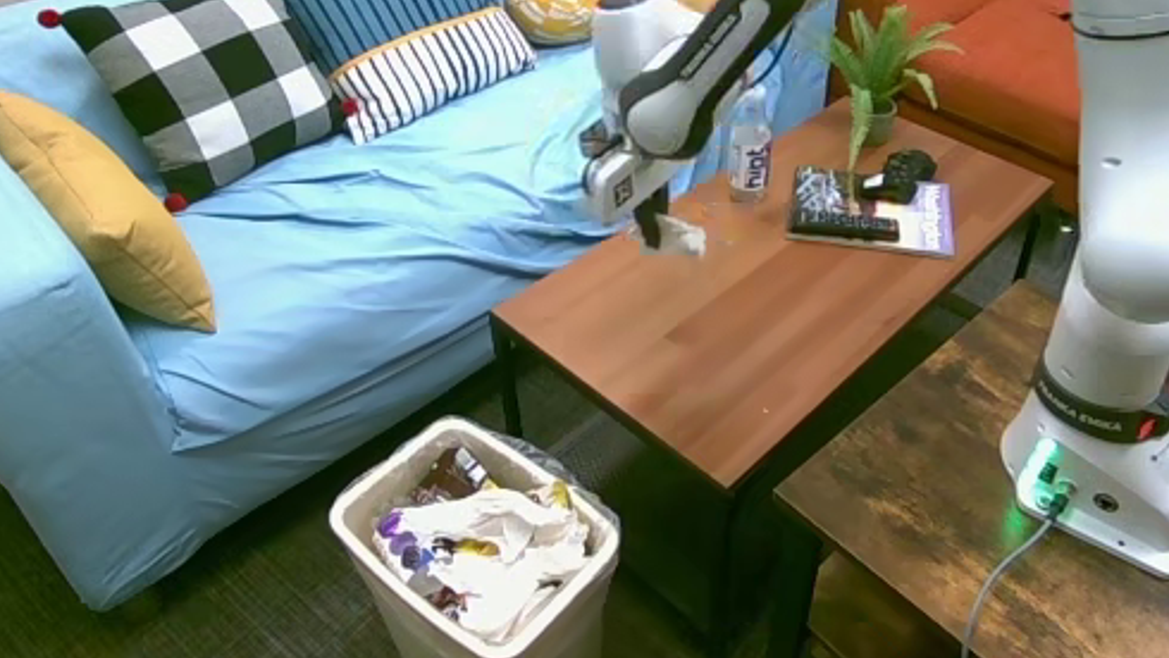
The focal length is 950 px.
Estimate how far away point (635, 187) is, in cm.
110.7
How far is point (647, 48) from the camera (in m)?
1.003
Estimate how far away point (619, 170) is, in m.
1.069
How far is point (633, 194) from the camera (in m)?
1.108
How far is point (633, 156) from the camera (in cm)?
108.4
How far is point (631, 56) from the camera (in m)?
1.002
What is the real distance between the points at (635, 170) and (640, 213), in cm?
8.4
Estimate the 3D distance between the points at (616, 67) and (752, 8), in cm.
21.5
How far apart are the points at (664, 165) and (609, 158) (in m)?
0.092
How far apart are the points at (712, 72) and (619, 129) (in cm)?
20.6
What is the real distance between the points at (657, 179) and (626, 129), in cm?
10.0
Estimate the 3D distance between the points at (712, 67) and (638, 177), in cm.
25.2
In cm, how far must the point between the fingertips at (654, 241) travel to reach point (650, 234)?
2.5
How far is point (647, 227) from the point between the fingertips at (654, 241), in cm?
3.8
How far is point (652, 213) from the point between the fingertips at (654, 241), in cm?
6.0
